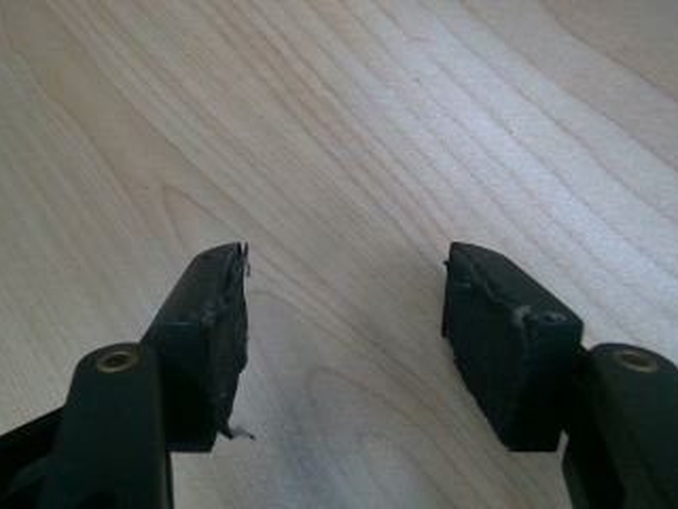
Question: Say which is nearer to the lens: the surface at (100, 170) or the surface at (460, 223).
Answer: The surface at (460, 223).

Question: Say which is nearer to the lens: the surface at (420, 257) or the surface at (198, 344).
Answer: The surface at (198, 344).

